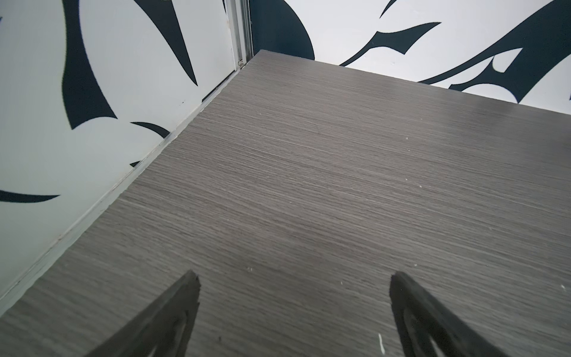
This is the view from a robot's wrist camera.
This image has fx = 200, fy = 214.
point (82, 109) z-depth - 20.2cm
point (274, 54) camera distance - 39.6cm
range to point (120, 323) - 13.0cm
camera-nearest of point (306, 197) and point (195, 140) - point (306, 197)
